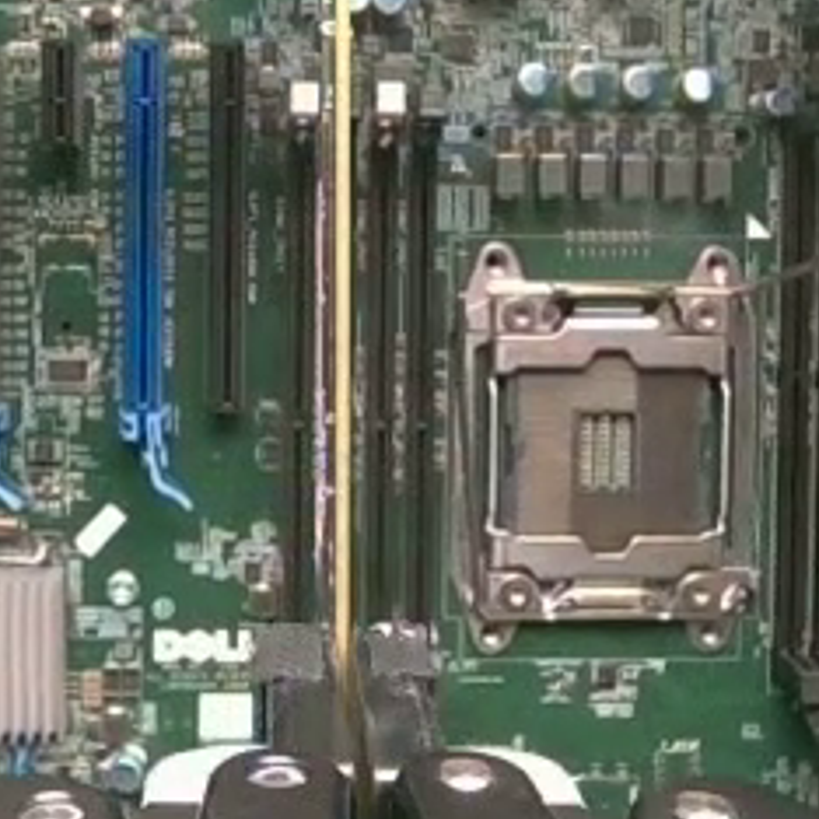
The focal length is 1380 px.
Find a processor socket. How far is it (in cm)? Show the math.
Position in the image: (603, 428)
Endpoints: (605, 285), (605, 621)
Apparent span = 621 - 285 = 336 px
Real span ≈ 8.4 cm
Distance from the camera = focal length × real span / apparent span = 1380 × 8.4 / 336 = 34.5 cm
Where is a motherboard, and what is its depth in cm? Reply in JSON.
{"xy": [610, 141], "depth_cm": 34.5}
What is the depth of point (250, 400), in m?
0.345
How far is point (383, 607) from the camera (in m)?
0.344
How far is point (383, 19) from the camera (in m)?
0.343
